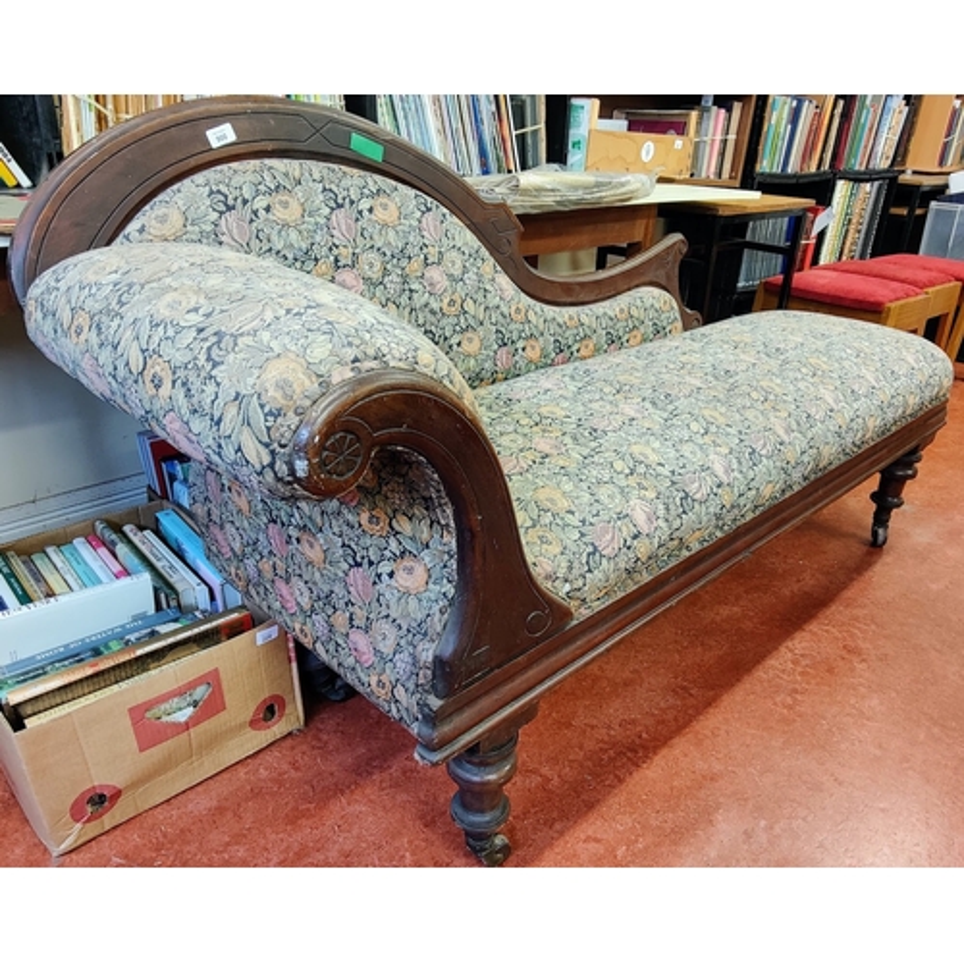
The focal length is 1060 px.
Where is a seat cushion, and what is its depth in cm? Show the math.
Location: (693, 438)
Edge pixels: (519, 504), (936, 349)
Size in the image = √((936 − 519)² + (504 − 349)²) = 445 px
Real size ≈ 71.5 cm
Depth = focal length × real size / size in the image = 1060 × 71.5 / 445 = 170.3 cm
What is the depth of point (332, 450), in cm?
107.8
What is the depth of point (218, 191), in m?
1.568
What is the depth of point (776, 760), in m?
1.740
